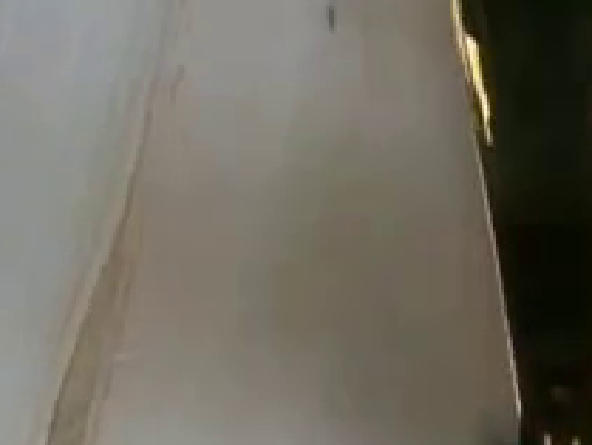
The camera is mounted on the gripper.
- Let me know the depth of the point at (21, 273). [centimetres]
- 10.8cm
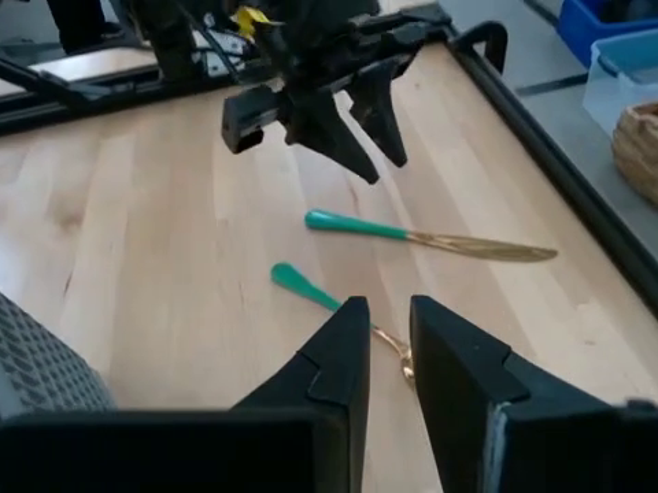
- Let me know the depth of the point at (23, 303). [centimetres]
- 42.4cm
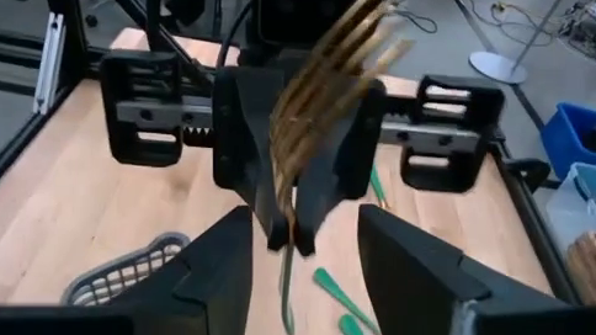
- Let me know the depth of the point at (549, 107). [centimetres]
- 264.1cm
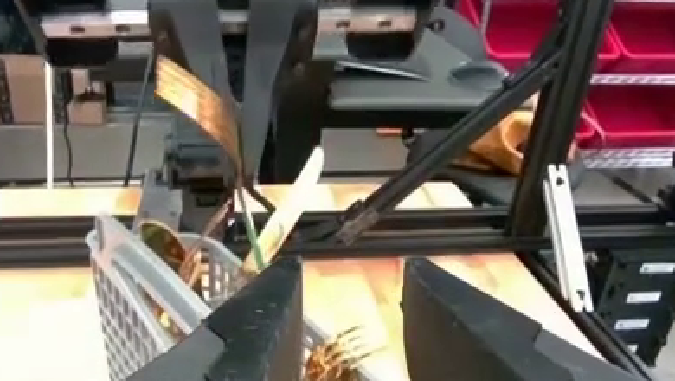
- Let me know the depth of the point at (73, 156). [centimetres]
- 263.9cm
